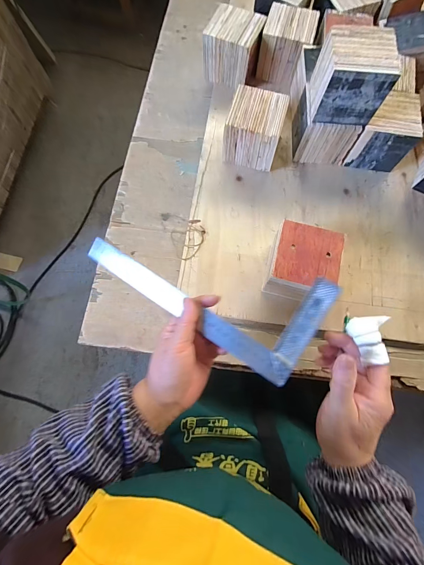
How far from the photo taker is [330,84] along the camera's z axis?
15.68 inches

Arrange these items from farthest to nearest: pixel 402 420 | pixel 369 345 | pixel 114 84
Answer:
pixel 114 84 > pixel 402 420 > pixel 369 345

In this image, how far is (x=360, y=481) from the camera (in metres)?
0.285

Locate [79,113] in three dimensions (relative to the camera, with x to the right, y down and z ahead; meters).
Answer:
(-0.619, -0.793, 1.341)

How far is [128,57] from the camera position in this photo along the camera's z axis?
190.0cm

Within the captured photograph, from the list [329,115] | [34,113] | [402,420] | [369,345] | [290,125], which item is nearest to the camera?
[369,345]

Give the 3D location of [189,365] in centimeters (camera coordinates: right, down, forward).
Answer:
(-2.6, 9.5, 33.9)

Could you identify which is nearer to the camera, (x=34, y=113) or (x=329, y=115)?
(x=329, y=115)

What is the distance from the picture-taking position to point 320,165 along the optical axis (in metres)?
0.544

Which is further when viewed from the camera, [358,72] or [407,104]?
[407,104]

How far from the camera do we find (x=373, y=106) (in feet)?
1.396

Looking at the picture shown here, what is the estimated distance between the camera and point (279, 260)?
397 millimetres

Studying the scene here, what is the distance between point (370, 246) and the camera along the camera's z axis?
19.61 inches

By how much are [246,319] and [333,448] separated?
0.212 m

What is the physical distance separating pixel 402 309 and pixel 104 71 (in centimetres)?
176.1

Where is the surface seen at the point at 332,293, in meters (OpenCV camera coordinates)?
(0.124, 0.010, 0.301)

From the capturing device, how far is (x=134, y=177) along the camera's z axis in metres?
0.557

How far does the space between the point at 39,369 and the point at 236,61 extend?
3.534ft

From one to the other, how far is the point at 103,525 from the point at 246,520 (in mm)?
108

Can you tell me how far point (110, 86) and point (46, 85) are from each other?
28.5cm

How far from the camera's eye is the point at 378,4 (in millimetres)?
561

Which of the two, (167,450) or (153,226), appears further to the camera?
(153,226)

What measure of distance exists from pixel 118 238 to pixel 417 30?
0.658m
